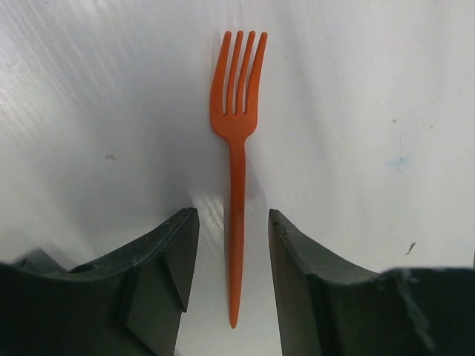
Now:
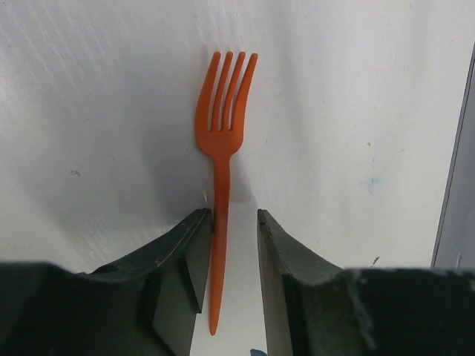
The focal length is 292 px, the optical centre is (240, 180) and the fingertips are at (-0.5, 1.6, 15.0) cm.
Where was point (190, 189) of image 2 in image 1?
[207, 175]
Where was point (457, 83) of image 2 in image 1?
out of view
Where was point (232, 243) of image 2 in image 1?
[249, 235]
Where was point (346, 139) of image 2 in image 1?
[368, 116]
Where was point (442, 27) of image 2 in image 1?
out of view
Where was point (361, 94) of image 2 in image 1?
[379, 69]
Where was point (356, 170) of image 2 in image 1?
[382, 148]
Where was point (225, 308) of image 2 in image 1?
[245, 301]
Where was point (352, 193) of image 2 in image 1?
[379, 174]
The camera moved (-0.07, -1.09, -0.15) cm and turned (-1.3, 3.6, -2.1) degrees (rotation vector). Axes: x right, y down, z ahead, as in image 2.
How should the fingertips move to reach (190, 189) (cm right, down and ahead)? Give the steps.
Same point in image 1: (207, 175)
Lens distortion: small
Corrected for the turn = (207, 175) rotated by (1.3, -3.6, 2.1) degrees = (189, 167)
Disparity in y = 167 - 189 = -22 px
Pixels from centre = 167 - 180 = -13 px
Depth = (focal length · move down - pixels from centre · move ahead) / disparity = (292 · (-1.09) - (-13) · (-0.15)) / (-22) = (-318.28 - 1.95) / (-22) = -320.23 / (-22) = 14.6 cm
Right of the camera = (x - centre x) · depth / focal length = (190 - 240) · 14.6 / 292 = -2.5 cm
Down from the camera = (y - centre y) · depth / focal length = (189 - 180) · 14.6 / 292 = 0.5 cm
From the fingertips = (right, down, depth) - fingertips = (-2.5, 0.5, 14.6) - (-0.5, 1.6, 15.0) = (-2.0, -1.1, -0.4) cm
If I closed now, would that point be between the fingertips? maybe
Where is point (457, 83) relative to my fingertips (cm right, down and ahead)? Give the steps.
Same point in image 1: out of view, so can't triangulate
Depth ≈ 17.6 cm
Right of the camera ≈ 13.3 cm
Down from the camera ≈ -6.0 cm
From the fingertips = (right, down, depth) - fingertips = (13.3, -6.0, 17.6) - (-0.5, 1.6, 15.0) = (13.8, -7.6, 2.6) cm
If I closed now, would that point be between the fingertips? no
